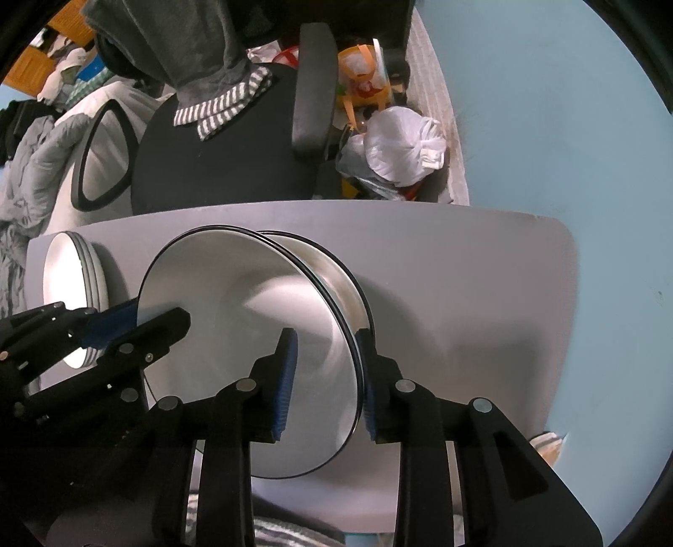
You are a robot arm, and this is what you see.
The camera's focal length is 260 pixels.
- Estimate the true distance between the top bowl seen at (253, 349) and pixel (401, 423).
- 10.4cm
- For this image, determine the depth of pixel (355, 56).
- 50.6cm
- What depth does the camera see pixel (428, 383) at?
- 18.7cm
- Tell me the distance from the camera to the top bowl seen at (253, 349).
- 14.6cm
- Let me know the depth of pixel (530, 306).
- 17.3cm
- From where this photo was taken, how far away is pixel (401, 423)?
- 6.5cm
